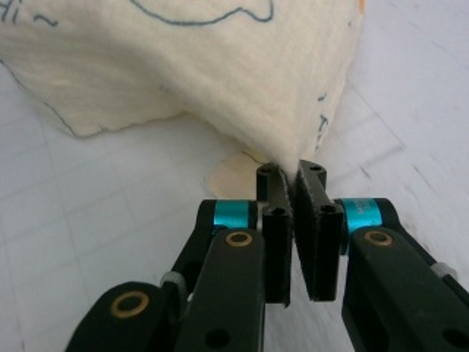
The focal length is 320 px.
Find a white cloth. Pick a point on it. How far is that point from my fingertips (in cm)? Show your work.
Where the fingertips would meet: at (279, 194), depth ≈ 11.2 cm
White cloth: at (117, 63), depth ≈ 10.2 cm
Ahead = object depth - fingertip depth = 10.2 - 11.2 = -1.0 cm
Right of the fingertips ≈ -5.3 cm
Down from the fingertips ≈ -4.3 cm
Straight-line distance = sqrt(ahead^2 + right^2 + down^2) = sqrt((-1.0)^2 + (-5.3)^2 + (-4.3)^2) = 6.9 cm
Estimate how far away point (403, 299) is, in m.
0.05
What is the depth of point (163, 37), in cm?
9.1
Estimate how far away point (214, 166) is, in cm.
13.6
